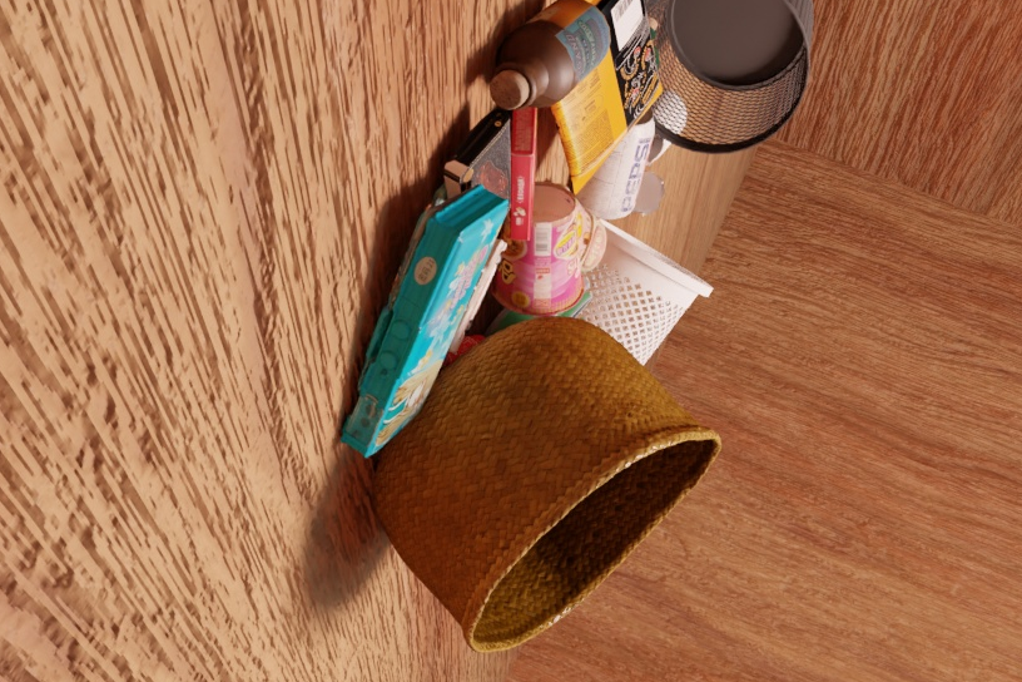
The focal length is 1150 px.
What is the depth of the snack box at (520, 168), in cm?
103.6
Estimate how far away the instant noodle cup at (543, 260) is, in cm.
115.1
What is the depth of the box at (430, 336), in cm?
91.2
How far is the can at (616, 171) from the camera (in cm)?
135.3
